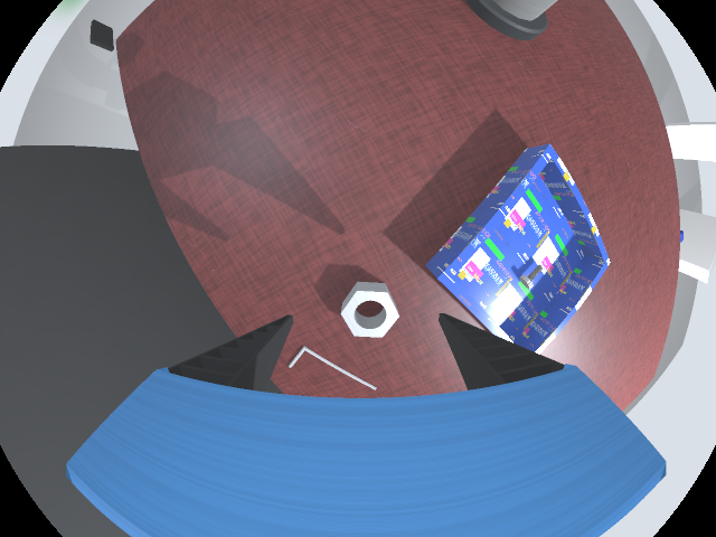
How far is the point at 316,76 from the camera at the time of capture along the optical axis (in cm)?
15.2

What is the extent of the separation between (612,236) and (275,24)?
1.363 feet

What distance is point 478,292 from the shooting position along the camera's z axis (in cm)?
19.7

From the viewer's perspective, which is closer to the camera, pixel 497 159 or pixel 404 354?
pixel 497 159

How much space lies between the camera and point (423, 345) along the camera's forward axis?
215 millimetres

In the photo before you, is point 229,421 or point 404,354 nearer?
point 229,421

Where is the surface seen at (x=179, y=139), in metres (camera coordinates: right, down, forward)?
(-0.162, -0.117, 0.163)

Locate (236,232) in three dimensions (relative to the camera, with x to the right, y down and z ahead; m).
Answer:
(-0.101, -0.030, 0.188)

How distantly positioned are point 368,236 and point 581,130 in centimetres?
25.2

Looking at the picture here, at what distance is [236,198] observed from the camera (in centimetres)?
18.0

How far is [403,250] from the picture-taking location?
191 mm

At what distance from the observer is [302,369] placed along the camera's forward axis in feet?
0.74

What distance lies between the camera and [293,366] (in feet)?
0.73

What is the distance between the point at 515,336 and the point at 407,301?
12.5 cm

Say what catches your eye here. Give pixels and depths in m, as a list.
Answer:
- nut [369,322]: 0.197 m
- bolt [530,276]: 0.183 m
- hex key [310,351]: 0.215 m
- tray [524,246]: 0.185 m

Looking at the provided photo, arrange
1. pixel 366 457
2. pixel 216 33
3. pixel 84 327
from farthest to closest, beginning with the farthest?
pixel 84 327, pixel 216 33, pixel 366 457

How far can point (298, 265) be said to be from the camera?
0.640ft

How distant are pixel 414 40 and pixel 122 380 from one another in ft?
1.72
